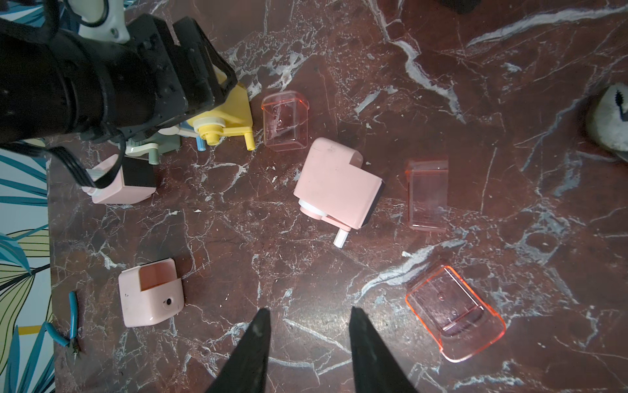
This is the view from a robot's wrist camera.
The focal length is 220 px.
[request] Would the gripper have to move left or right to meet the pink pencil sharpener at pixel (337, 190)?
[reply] right
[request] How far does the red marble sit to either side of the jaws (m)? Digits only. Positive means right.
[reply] 0.166
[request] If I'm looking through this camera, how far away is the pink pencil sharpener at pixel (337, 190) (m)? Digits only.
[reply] 0.210
